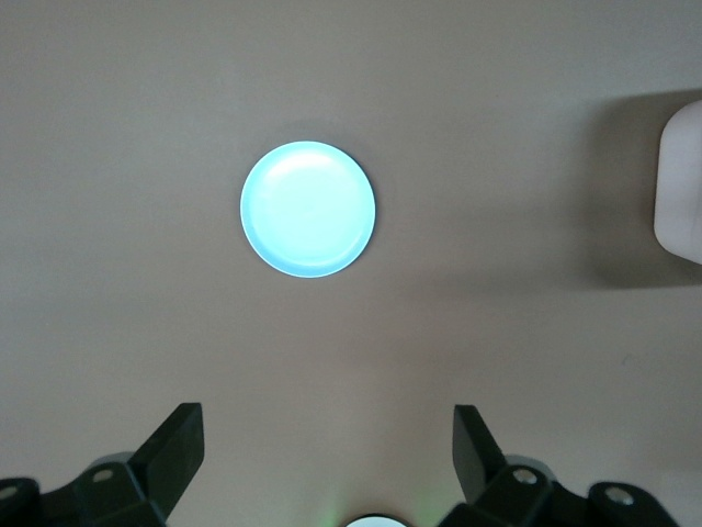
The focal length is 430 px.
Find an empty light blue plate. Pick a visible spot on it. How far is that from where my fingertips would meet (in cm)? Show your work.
Where the fingertips would meet: at (327, 429), depth ≈ 16.4 cm
Empty light blue plate: at (307, 209), depth ≈ 58.9 cm
Forward = object depth - fingertip depth = 58.9 - 16.4 = 42.5 cm
Right of the fingertips ≈ -5.4 cm
Down from the fingertips ≈ -14.4 cm
Distance = √(forward² + right² + down²) = √(42.5² + (-5.4)² + (-14.4)²) = 45.2 cm
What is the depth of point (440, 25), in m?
0.53
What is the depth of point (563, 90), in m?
0.54
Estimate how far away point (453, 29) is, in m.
0.53
